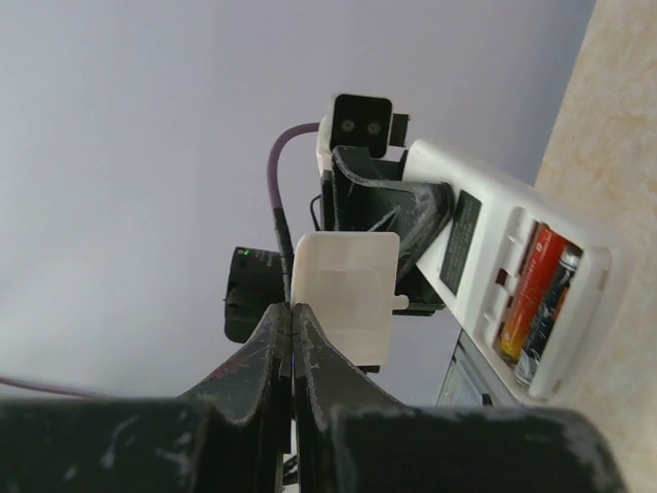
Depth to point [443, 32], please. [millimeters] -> 592 mm
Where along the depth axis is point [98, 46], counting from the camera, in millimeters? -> 564 mm
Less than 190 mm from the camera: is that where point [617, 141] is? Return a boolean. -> False
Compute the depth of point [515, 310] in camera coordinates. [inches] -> 5.3 in
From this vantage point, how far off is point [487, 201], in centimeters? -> 15.1 cm
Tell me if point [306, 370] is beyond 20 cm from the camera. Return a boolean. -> False
